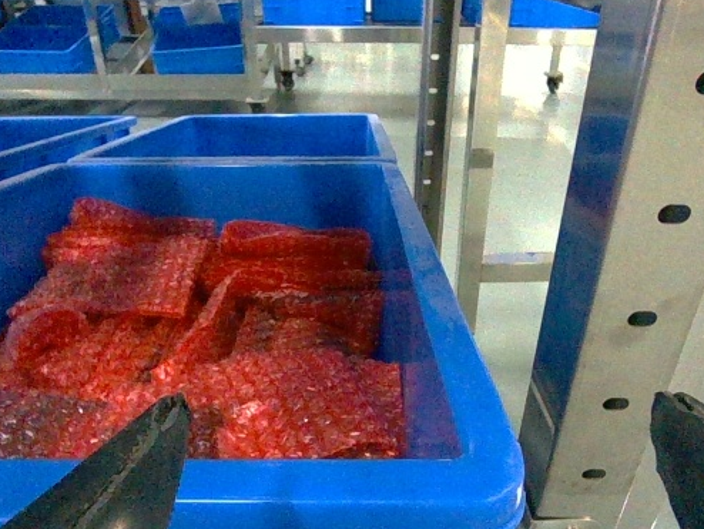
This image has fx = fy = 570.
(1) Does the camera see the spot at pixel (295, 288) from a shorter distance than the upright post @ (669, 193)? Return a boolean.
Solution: False
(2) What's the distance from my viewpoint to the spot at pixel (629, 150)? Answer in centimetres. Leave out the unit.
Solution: 21.0
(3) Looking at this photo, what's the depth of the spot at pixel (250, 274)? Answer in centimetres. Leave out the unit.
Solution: 47.6
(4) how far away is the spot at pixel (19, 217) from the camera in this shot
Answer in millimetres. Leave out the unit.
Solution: 499
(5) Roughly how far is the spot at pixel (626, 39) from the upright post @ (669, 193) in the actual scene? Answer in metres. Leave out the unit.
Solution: 0.059
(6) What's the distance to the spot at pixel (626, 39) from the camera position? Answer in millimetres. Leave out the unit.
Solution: 205
